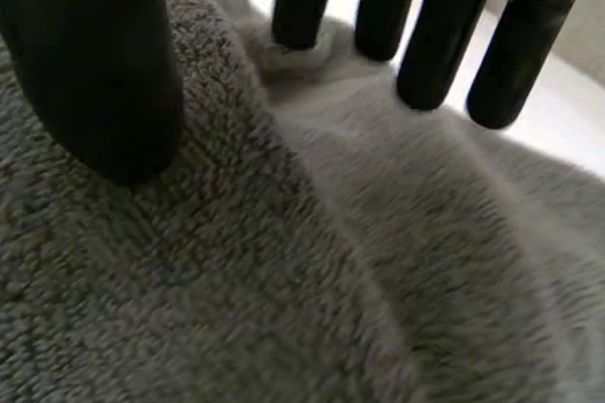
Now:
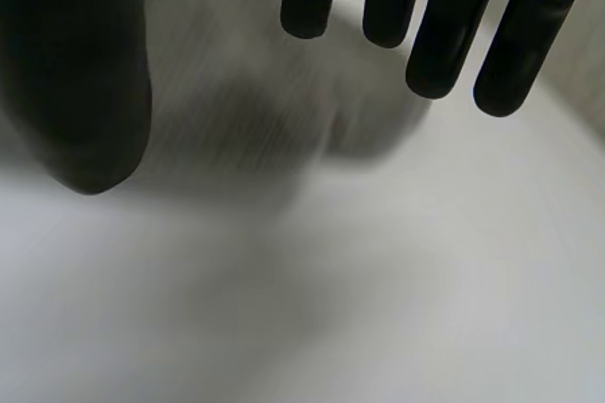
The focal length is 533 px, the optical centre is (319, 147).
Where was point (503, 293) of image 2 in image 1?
out of view
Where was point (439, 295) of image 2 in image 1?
out of view
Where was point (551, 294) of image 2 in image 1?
out of view
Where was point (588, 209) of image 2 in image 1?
out of view
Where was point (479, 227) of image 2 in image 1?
out of view
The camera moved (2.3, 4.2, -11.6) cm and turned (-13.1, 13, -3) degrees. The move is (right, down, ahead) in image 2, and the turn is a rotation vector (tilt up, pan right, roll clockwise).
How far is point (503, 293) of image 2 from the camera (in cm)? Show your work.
Same point in image 1: out of view, so can't triangulate
Depth by eye ~ 37.1 cm
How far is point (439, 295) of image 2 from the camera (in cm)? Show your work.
Same point in image 1: out of view, so can't triangulate
Depth by eye ~ 34.0 cm
